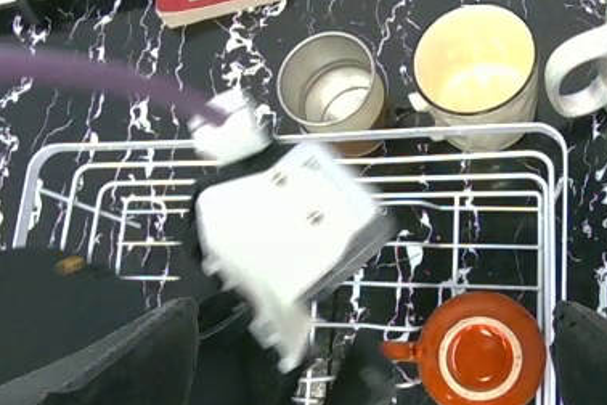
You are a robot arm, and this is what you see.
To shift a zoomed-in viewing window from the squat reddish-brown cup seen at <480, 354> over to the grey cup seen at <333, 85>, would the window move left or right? left
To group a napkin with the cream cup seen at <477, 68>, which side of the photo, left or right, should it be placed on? right
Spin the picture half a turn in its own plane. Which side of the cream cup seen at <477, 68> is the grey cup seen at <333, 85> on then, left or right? right
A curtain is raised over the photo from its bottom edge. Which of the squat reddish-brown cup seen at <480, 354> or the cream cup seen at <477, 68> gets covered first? the squat reddish-brown cup
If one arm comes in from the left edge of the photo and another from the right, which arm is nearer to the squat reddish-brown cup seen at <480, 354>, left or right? right
